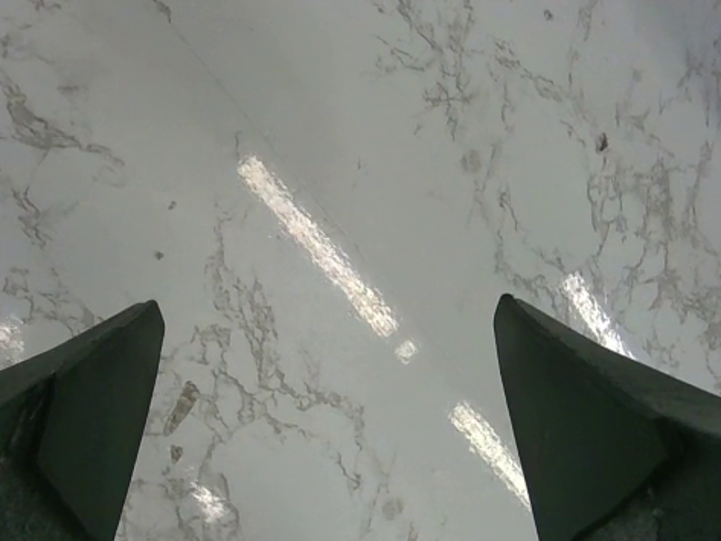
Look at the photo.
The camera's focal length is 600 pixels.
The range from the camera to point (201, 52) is 25.4 centimetres.
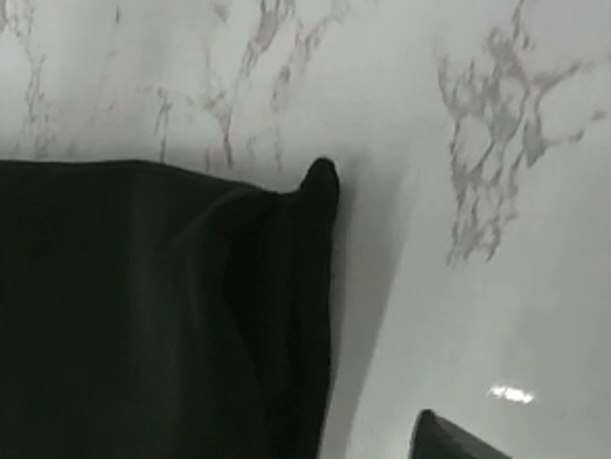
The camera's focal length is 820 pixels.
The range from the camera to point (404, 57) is 20.8 centimetres.
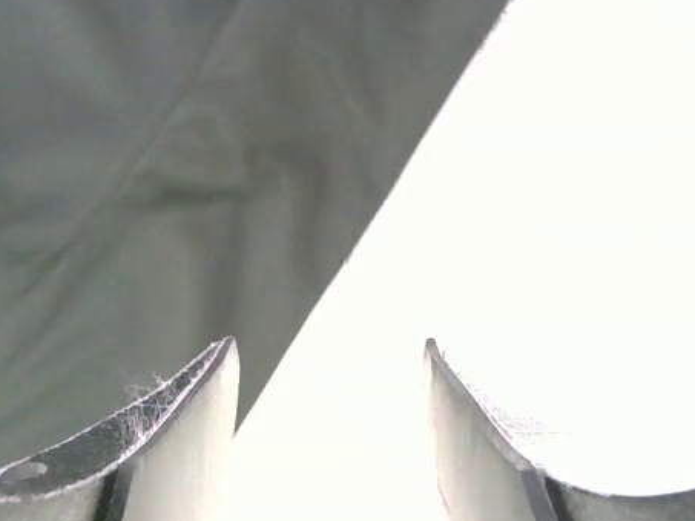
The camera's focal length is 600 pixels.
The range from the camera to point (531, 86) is 24.0 centimetres.
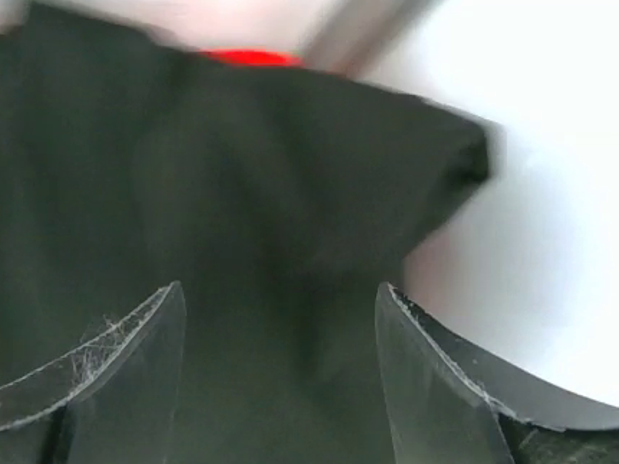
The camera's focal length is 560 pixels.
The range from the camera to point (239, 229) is 23.1 centimetres.
